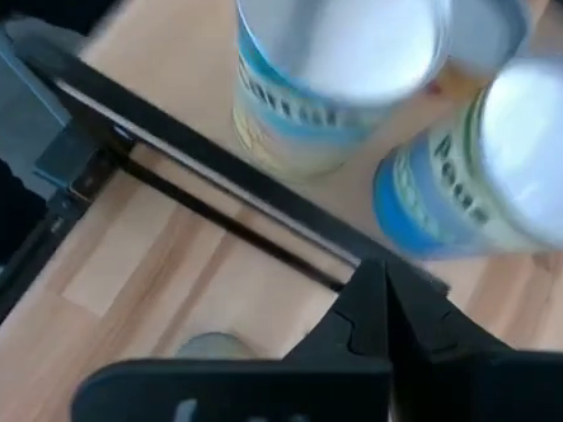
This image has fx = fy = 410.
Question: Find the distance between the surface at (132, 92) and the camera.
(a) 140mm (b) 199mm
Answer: (b)

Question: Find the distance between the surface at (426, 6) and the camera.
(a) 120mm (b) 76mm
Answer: (a)

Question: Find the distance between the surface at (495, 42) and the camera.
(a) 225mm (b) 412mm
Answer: (a)

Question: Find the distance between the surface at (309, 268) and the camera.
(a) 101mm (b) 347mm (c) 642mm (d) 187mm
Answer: (b)

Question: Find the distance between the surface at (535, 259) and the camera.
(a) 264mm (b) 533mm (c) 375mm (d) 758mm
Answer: (c)

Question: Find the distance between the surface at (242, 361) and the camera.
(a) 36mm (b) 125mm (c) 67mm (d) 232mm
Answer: (a)

